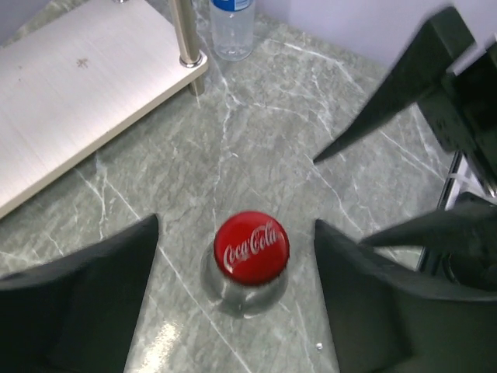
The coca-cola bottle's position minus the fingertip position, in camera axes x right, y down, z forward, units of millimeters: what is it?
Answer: (5, 14, -46)
